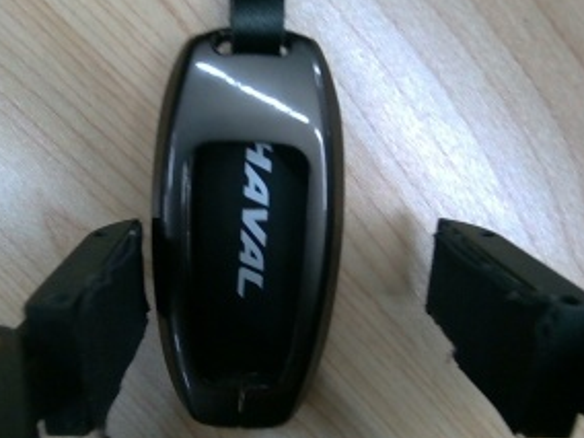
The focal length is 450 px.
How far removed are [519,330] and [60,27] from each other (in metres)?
0.113

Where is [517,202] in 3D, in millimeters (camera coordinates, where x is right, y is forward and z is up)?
(55, 115, 4)

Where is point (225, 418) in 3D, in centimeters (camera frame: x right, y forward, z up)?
(-1.5, 10.1, -4.6)

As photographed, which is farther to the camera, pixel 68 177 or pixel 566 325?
pixel 68 177

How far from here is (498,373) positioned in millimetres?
75

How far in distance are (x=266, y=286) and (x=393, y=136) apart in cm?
4.7

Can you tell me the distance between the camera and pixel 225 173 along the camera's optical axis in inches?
3.89

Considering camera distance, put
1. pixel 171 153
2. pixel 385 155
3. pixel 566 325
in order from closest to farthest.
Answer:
pixel 566 325, pixel 171 153, pixel 385 155

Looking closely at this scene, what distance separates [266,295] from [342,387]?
0.036 m

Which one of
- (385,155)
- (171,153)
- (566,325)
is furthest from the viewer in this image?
(385,155)

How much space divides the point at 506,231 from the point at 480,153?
21mm

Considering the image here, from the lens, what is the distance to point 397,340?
0.118 m

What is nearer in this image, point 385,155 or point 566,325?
point 566,325

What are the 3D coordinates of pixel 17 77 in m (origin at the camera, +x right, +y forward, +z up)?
(-0.067, 0.102, 0.035)

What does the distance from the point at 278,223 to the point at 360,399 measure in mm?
55

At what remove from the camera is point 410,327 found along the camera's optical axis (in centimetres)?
11.8

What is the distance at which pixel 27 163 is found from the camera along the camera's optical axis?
10.5 centimetres

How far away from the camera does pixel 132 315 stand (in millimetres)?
84

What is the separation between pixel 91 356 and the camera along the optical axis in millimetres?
65

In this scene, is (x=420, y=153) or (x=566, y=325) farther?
(x=420, y=153)

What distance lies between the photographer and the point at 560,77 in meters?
0.112

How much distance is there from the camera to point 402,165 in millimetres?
112

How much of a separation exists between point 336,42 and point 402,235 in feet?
0.162
